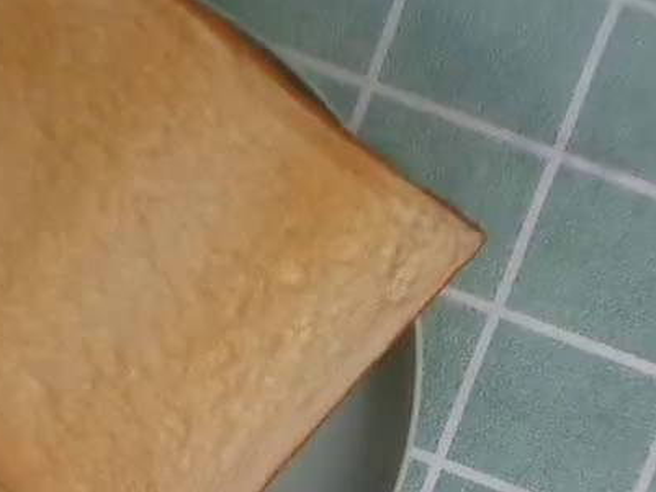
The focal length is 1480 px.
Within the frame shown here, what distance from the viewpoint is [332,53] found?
1.196 feet

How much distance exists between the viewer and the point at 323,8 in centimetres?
36.3

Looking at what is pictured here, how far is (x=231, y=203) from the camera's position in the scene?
313 mm

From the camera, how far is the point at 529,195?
0.360 m

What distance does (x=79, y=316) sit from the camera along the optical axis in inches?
12.71

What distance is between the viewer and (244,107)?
310mm

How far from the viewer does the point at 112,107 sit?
1.034ft

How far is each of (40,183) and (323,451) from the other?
9.5 cm

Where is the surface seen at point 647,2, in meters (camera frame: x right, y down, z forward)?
(0.076, -0.058, 0.356)

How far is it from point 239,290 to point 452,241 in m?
0.046

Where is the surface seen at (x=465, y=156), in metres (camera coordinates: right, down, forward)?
(0.033, -0.022, 0.362)

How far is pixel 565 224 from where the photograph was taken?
359mm

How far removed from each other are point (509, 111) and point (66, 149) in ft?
0.357

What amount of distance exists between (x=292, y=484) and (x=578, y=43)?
128mm

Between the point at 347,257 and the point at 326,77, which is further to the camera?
the point at 326,77

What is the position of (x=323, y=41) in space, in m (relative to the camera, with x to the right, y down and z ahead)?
(-0.001, -0.050, 0.364)

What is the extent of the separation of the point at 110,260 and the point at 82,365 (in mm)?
24

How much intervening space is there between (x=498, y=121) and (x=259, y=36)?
0.062m

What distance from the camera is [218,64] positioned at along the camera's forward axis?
309 mm

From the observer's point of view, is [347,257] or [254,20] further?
[254,20]
